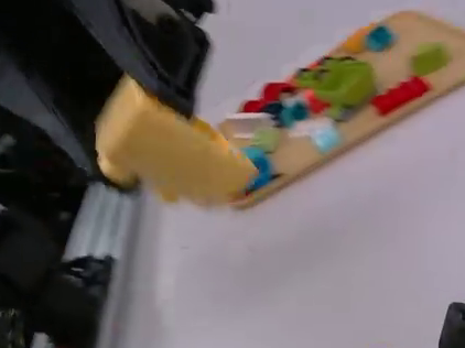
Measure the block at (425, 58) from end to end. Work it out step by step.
Physical span: about 4.3 cm
Endpoints: (411, 62), (447, 53)
Span in the image = sqrt((447 - 411)^2 + (62 - 53)^2) = 37 px
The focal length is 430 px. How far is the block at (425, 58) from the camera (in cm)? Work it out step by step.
Depth = focal length * physical span / span in the image = 430 * 4.3 / 37 = 50.0 cm
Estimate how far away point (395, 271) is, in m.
0.371
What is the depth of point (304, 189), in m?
0.524
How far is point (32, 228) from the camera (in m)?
0.448
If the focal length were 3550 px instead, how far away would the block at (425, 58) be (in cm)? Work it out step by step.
Depth = focal length * physical span / span in the image = 3550 * 4.3 / 37 = 412.6 cm
